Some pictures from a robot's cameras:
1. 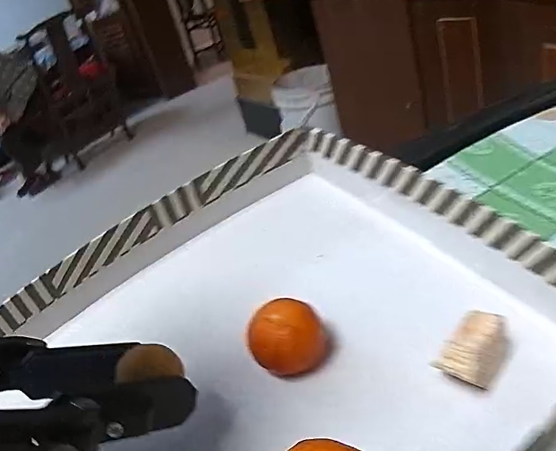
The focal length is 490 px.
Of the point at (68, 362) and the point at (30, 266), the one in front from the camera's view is the point at (68, 362).
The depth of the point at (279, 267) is 10.2 in.
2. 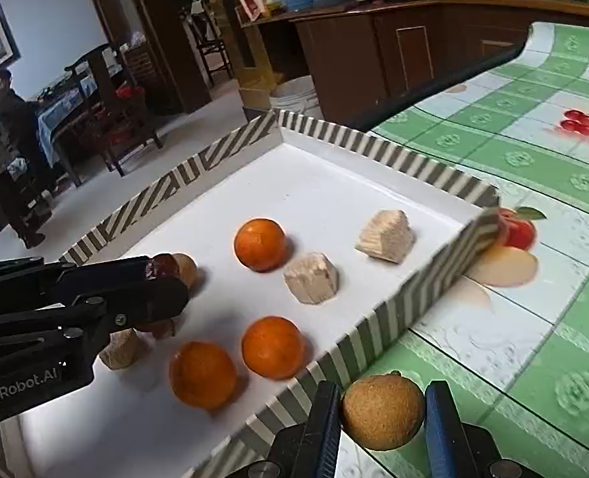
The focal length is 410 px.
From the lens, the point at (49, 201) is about 131.8 in away.
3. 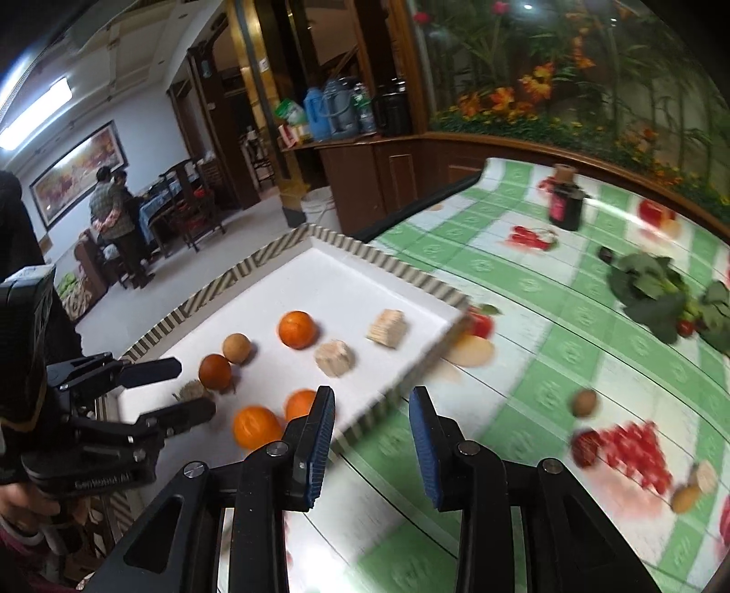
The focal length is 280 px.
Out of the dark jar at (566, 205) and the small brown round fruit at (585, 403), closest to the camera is the small brown round fruit.
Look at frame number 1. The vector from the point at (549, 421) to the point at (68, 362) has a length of 6.6 in.
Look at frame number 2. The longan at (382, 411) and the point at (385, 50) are 56.1 in apart.
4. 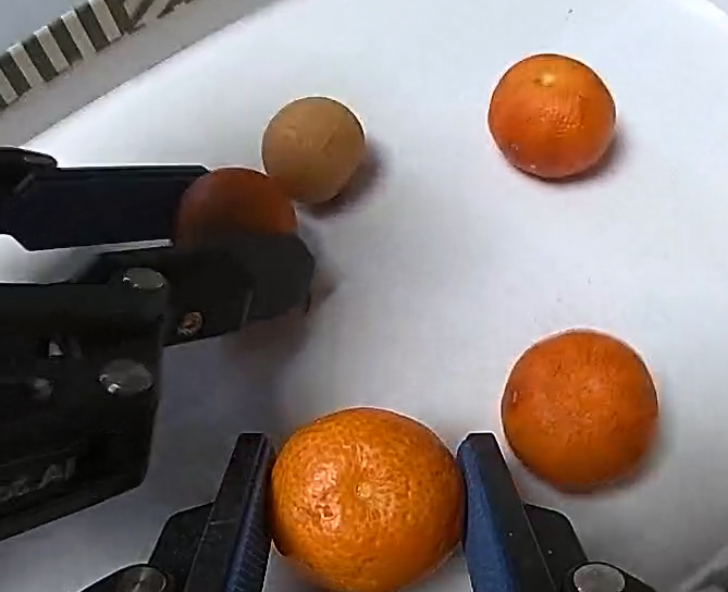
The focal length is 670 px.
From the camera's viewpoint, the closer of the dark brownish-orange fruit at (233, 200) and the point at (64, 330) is the point at (64, 330).
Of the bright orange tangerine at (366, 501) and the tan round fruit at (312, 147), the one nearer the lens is the bright orange tangerine.
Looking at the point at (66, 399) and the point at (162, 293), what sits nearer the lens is the point at (66, 399).
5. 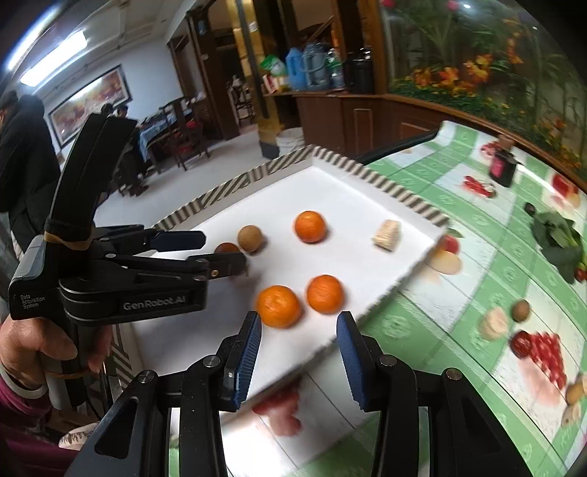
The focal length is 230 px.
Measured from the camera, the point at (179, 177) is 96.2 in away.
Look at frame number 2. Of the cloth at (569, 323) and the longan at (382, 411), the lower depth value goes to the longan.
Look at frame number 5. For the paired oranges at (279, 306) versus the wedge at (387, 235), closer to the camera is the paired oranges.
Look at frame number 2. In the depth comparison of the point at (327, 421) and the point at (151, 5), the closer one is the point at (327, 421).
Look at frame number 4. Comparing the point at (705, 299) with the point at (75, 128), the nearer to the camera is the point at (705, 299).
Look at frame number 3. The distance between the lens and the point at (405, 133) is 43.9 in.
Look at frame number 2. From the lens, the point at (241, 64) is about 84.8 in away.
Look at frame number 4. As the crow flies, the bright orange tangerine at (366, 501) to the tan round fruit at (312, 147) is 3.6 in.
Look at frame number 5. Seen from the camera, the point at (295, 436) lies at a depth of 4.8 in.
